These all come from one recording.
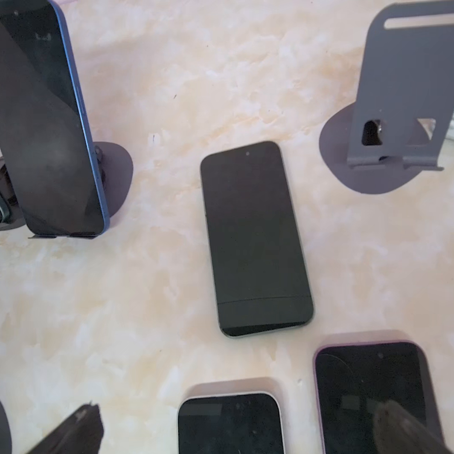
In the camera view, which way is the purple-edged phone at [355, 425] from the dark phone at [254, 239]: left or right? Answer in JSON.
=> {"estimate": "right"}
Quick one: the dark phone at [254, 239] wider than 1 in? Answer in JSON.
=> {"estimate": true}
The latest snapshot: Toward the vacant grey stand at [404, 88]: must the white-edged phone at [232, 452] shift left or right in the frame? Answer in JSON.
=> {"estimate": "right"}
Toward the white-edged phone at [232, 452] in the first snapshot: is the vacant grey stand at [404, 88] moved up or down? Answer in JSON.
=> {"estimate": "down"}
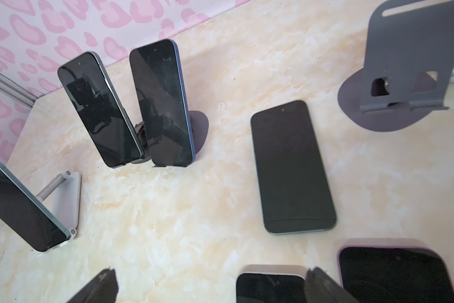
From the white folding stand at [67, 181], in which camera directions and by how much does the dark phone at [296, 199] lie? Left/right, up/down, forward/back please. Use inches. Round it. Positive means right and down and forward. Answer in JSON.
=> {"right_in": 14, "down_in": 0, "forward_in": -7}
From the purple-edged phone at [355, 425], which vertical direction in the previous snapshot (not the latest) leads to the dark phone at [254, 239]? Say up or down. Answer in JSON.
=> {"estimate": "up"}
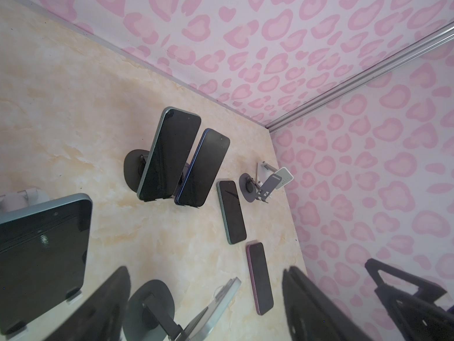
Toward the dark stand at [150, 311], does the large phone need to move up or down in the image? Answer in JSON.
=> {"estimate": "down"}
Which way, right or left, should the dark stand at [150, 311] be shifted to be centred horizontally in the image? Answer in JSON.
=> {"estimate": "right"}
